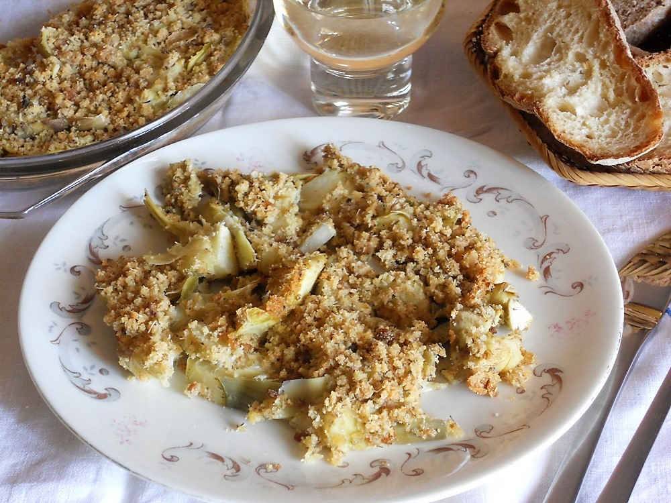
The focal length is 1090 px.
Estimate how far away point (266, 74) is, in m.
0.61
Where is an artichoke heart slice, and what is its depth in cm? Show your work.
Position in the image: (202, 255)
Endpoints: (147, 260), (234, 251)
Size in the image = √((234 − 147)² + (260 − 251)²) = 87 px
Actual size ≈ 3.8 cm
Distance from the camera = focal length × actual size / size in the image = 1090 × 3.8 / 87 = 47.6 cm
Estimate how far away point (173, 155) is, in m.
0.53
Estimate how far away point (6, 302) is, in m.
0.50
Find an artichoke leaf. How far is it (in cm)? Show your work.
Position in the image: (246, 391)
Endpoints: (223, 394), (279, 387)
Size in the image = √((279 − 223)² + (394 − 387)²) = 56 px
Actual size ≈ 2.3 cm
Distance from the camera = focal length × actual size / size in the image = 1090 × 2.3 / 56 = 44.8 cm
